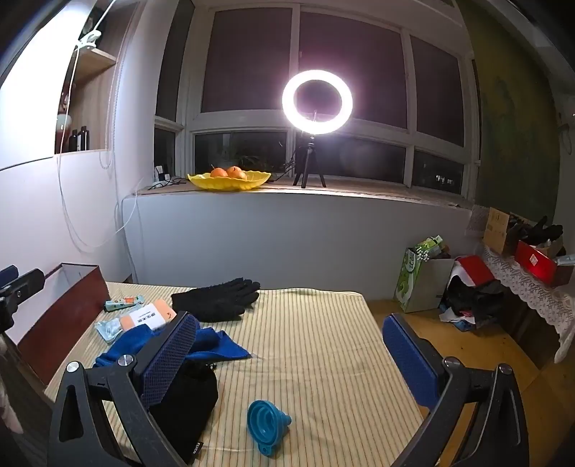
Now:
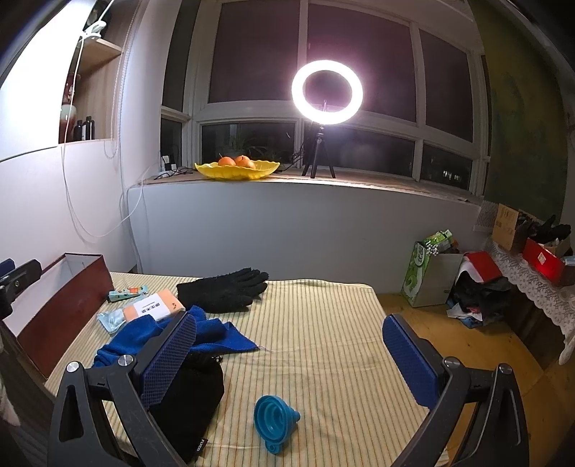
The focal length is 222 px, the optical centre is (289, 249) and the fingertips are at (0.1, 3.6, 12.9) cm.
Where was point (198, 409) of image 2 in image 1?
[193, 415]
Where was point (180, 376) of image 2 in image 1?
[177, 380]
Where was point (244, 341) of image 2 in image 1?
[237, 349]
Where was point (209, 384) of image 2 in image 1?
[203, 390]
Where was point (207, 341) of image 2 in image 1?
[201, 349]
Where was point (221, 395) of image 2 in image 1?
[216, 400]
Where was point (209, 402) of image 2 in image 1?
[204, 407]
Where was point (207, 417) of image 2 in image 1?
[202, 422]
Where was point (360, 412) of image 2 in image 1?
[350, 416]
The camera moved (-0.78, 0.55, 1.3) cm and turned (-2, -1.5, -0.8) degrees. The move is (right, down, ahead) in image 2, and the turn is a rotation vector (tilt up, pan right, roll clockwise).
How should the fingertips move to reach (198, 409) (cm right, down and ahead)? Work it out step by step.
In image 1: (193, 415)
Lens distortion: too large to triangulate
Estimated depth ≈ 20.1 cm
Right of the camera ≈ -11.0 cm
Down from the camera ≈ 19.4 cm
Offset = (right, down, depth) - fingertips = (-11.0, 19.4, 20.1) - (0.1, 3.6, 12.9) = (-11.1, 15.8, 7.2) cm
Would the fingertips close on that exact spot? no
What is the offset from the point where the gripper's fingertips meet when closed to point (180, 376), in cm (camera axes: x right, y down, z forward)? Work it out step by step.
In image 1: (177, 380)
Lens distortion: too large to triangulate
Estimated depth ≈ 23.7 cm
Right of the camera ≈ -14.7 cm
Down from the camera ≈ 17.1 cm
Offset = (right, down, depth) - fingertips = (-14.7, 17.1, 23.7) - (0.1, 3.6, 12.9) = (-14.8, 13.5, 10.8) cm
Would the fingertips close on that exact spot? no
